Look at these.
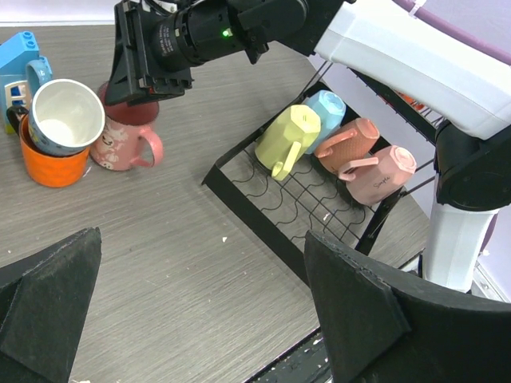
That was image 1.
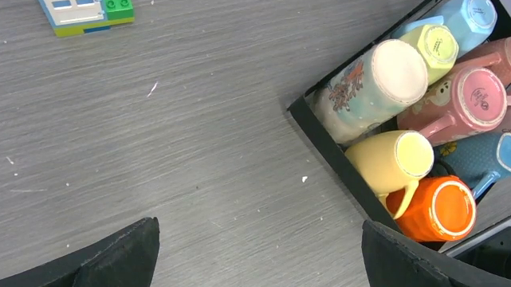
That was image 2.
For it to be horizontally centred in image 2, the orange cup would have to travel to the left.
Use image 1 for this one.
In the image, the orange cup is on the left.
